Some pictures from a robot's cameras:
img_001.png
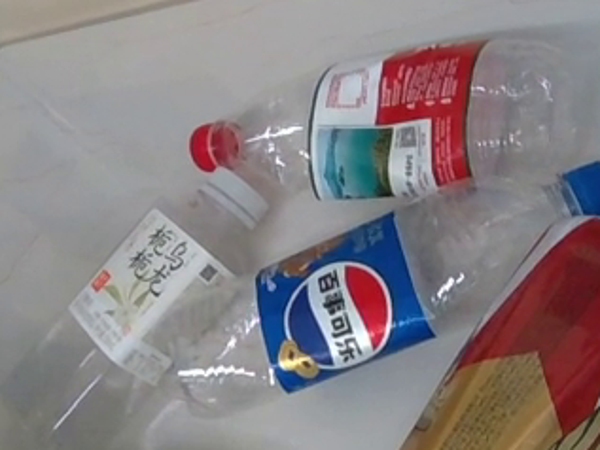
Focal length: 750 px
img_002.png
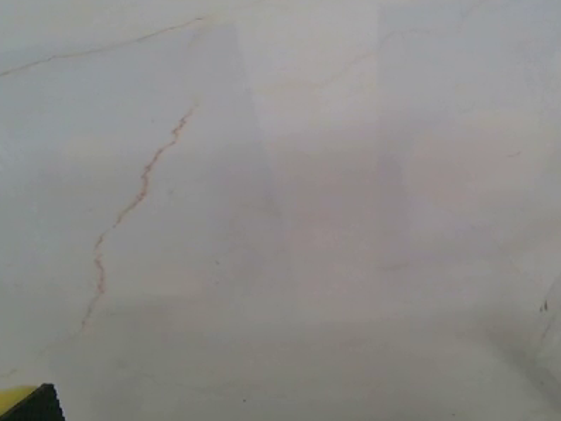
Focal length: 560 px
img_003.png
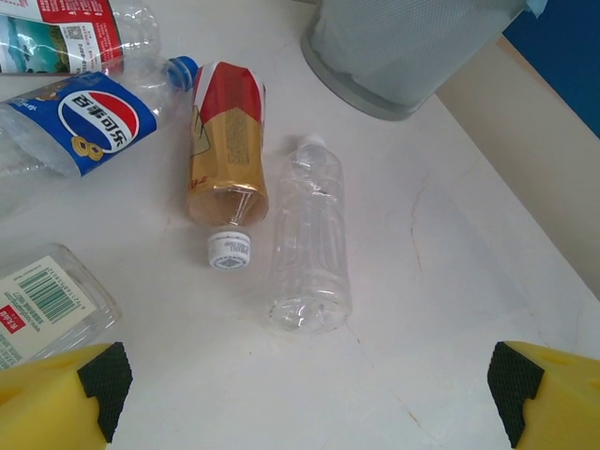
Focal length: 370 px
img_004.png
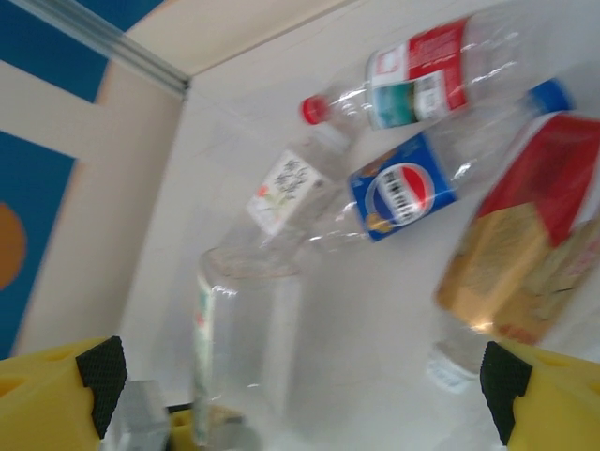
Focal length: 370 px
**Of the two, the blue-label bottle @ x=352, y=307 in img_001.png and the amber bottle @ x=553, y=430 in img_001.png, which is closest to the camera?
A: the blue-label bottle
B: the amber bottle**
B

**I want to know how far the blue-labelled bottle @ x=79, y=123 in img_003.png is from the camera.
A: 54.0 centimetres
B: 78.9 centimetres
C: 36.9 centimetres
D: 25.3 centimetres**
D

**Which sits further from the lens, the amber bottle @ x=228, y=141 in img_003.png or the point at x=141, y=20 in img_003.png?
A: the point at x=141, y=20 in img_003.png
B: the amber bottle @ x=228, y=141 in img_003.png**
A

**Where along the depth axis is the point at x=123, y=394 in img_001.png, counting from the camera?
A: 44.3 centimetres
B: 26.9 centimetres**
A

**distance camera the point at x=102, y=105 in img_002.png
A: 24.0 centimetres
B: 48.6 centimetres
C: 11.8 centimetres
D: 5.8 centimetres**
A

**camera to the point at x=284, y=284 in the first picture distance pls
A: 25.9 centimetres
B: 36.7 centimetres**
B

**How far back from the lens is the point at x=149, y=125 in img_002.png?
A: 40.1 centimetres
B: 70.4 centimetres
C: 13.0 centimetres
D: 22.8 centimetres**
D

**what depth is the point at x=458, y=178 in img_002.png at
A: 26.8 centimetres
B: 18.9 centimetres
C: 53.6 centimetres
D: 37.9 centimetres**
B

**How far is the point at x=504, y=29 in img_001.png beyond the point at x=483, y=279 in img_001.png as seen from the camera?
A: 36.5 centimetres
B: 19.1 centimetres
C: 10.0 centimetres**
C

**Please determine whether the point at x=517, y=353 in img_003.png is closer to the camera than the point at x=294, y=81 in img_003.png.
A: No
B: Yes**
B

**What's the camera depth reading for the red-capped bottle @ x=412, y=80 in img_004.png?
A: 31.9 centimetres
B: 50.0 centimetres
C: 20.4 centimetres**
A

